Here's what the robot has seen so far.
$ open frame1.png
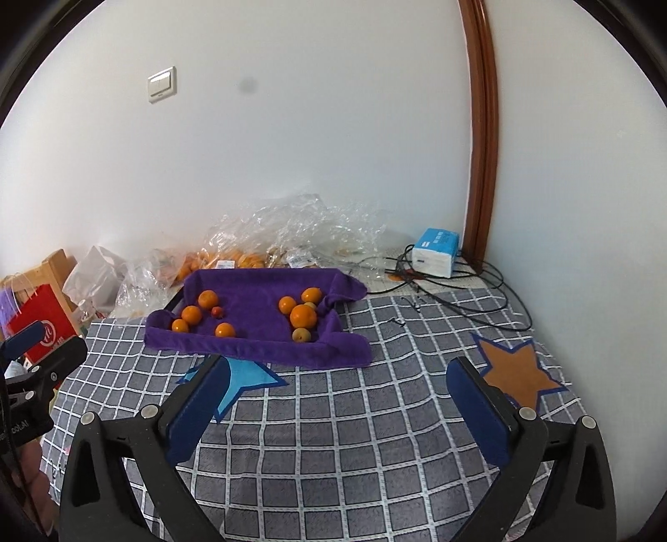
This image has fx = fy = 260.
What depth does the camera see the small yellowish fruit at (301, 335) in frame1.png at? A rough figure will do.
364 millimetres.
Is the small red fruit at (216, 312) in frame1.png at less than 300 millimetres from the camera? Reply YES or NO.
NO.
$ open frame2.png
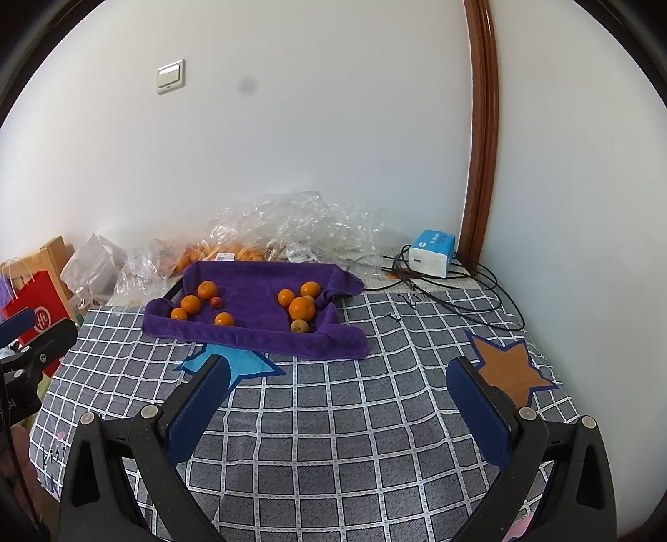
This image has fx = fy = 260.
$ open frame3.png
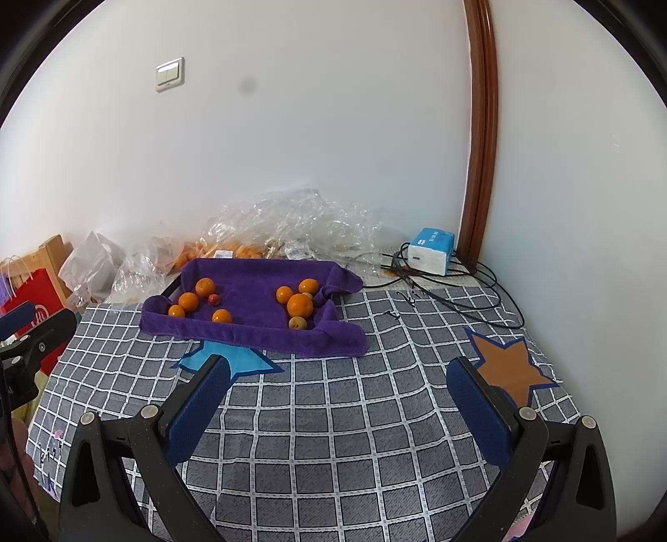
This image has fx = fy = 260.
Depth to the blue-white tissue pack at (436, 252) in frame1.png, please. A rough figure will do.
501 millimetres.
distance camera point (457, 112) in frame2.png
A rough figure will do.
497 millimetres.
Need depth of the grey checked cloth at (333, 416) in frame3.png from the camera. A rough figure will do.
268 millimetres.
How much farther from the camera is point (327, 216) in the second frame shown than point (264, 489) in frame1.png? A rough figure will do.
358 millimetres.
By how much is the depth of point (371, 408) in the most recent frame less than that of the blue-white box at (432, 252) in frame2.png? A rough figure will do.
243 millimetres.
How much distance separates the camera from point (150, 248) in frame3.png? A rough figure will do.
488 millimetres.
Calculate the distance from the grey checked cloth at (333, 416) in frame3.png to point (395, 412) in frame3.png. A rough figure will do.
73 millimetres.
